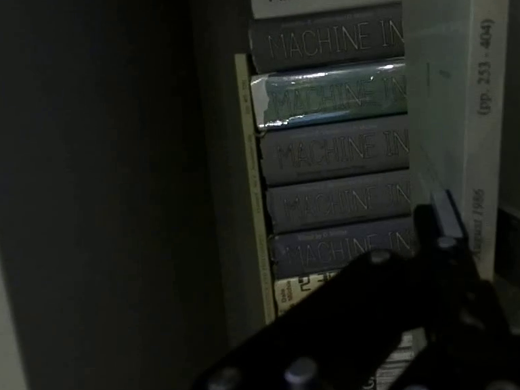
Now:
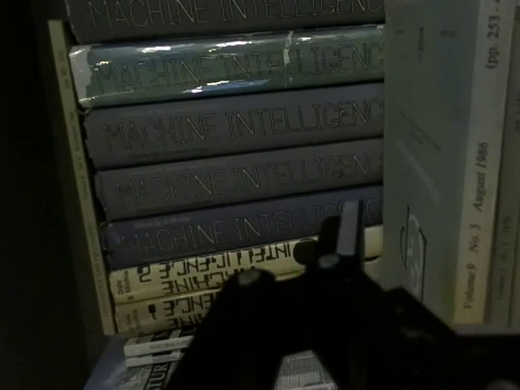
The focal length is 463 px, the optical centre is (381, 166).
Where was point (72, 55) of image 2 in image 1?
[253, 83]
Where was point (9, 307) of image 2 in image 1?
[182, 310]
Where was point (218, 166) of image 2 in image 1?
[374, 183]
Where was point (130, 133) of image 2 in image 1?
[298, 152]
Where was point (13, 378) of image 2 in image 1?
[184, 375]
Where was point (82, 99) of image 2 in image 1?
[260, 123]
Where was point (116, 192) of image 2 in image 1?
[284, 207]
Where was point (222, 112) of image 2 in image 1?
[380, 131]
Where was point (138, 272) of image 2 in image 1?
[299, 281]
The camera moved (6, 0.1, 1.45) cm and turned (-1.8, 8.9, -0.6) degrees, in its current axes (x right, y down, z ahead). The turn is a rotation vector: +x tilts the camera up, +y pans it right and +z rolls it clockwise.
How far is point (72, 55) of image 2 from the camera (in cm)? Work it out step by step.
Match in image 1: (253, 83)
Lens distortion: small
With the camera's turn undone = (253, 83) rotated by (1.8, -8.9, 0.6) degrees = (171, 61)
Parallax in x = 171 − 72 = 99 px
Pixels from centre = 171 − 381 = -210 px
Depth = (focal length × move right − pixels from centre × move ahead) / parallax = (463 × 6 − (-210) × 1.45) / 99 = (2778 − (-304.5)) / 99 = 3082.5 / 99 = 31.1 cm
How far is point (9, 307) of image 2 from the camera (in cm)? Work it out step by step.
Match in image 1: (182, 310)
Lens distortion: small
With the camera's turn undone = (182, 310) rotated by (1.8, -8.9, 0.6) degrees = (91, 303)
Parallax in x = 91 − 9 = 82 px
Pixels from centre = 91 − 381 = -290 px
Depth = (focal length × move right − pixels from centre × move ahead) / parallax = (463 × 6 − (-290) × 1.45) / 82 = (2778 − (-420.5)) / 82 = 3198.5 / 82 = 39.0 cm
